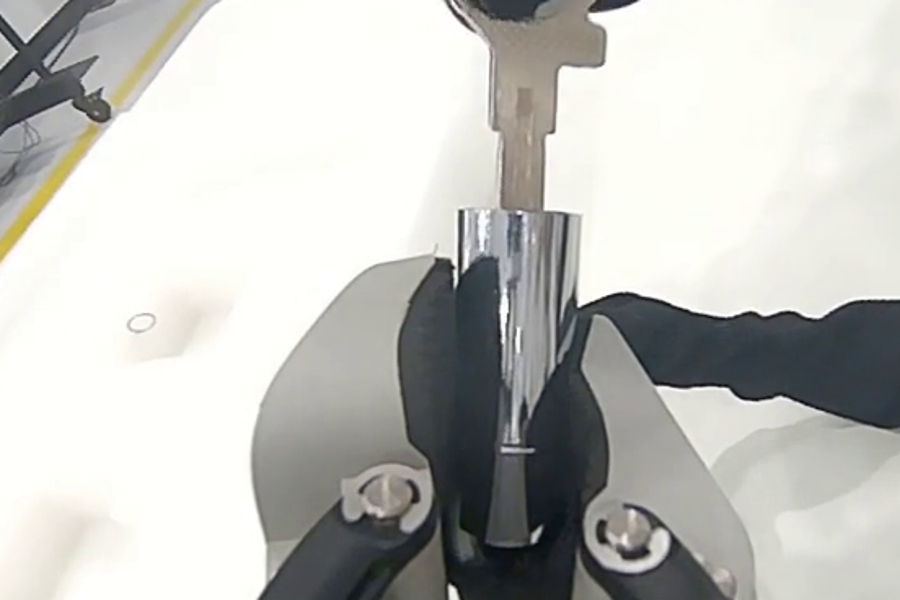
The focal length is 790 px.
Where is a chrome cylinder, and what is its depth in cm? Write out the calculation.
Pixel: (516, 264)
Edges: (507, 547), (519, 211)
Apparent size = √((519 - 507)² + (547 - 211)²) = 336 px
Real size ≈ 4.7 cm
Distance from the camera = focal length · real size / apparent size = 790 · 4.7 / 336 = 11.1 cm
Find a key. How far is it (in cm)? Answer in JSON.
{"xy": [530, 54], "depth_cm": 11.0}
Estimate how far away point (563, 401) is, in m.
0.112
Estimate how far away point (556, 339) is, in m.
0.113
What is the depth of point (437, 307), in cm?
11.2
